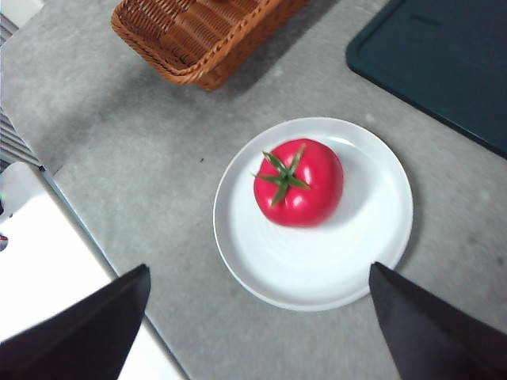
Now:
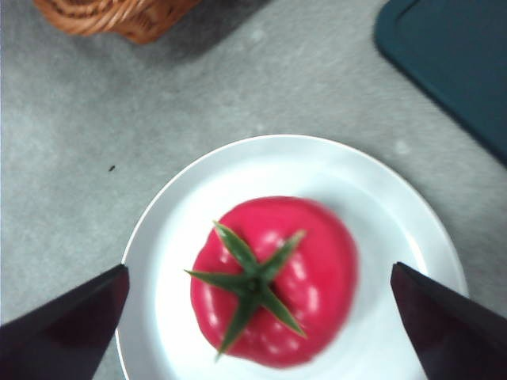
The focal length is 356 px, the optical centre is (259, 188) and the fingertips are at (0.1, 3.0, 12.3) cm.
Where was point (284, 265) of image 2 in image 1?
[298, 164]
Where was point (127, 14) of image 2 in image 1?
[208, 70]
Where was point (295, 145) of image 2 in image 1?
[306, 123]
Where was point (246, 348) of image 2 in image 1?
[284, 212]
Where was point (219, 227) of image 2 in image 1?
[267, 155]
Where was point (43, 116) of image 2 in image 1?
[159, 139]
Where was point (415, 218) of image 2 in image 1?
[379, 152]
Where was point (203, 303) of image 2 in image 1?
[261, 191]
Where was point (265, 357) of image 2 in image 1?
[295, 217]
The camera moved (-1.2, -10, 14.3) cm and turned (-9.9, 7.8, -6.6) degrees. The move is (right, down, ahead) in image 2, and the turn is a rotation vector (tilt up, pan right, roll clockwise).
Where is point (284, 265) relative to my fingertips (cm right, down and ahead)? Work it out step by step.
Match in image 1: (298, 164)
Lens distortion: small
Without the rotation = (298, 164) rotated by (9.9, -7.8, 6.6) degrees = (256, 103)
Parallax in y = 103 - 265 = -162 px
Pixels from centre = 103 - 188 = -85 px
Depth = (focal length * move down - pixels from centre * move ahead) / parallax = (356 * (-10) - (-85) * 14.3) / (-162) = (-3560 - (-1215.5)) / (-162) = -2344.5 / (-162) = 14.5 cm
Right of the camera = (x - centre x) * depth / focal length = (284 - 259) * 14.5 / 356 = 1.0 cm
Down from the camera = (y - centre y) * depth / focal length = (265 - 188) * 14.5 / 356 = 3.1 cm
Offset = (right, down, depth) - fingertips = (1.0, 3.1, 14.5) - (0.1, 3.0, 12.3) = (0.9, 0.1, 2.2) cm
Is that point where the fingertips would close? no
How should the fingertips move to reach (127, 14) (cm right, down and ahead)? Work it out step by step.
Match in image 1: (208, 70)
Lens distortion: small
Without the rotation = (208, 70) rotated by (9.9, -7.8, 6.6) degrees = (170, -17)
Parallax in x = 170 - 127 = 43 px
Pixels from centre = 170 - 259 = -89 px
Depth = (focal length * move right - pixels from centre * move ahead) / parallax = (356 * (-1.2) - (-89) * 14.3) / 43 = (-427.2 - (-1272.7)) / 43 = 845.5 / 43 = 19.7 cm
Right of the camera = (x - centre x) * depth / focal length = (127 - 259) * 19.7 / 356 = -7.3 cm
Down from the camera = (y - centre y) * depth / focal length = (14 - 188) * 19.7 / 356 = -9.6 cm
Offset = (right, down, depth) - fingertips = (-7.3, -9.6, 19.7) - (0.1, 3.0, 12.3) = (-7.4, -12.6, 7.4) cm
Is that point where the fingertips would close? no
